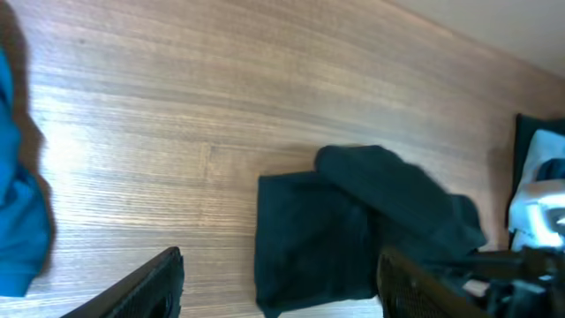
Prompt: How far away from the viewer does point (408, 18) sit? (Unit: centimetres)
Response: 48.5 centimetres.

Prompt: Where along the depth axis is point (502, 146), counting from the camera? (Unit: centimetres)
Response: 56.2 centimetres.

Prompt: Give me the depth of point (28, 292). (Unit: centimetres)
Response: 26.4 centimetres.

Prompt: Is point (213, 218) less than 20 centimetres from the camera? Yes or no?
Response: No.

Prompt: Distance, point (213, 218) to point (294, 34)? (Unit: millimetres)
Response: 269 millimetres.

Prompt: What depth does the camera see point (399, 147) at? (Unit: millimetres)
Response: 454 millimetres.

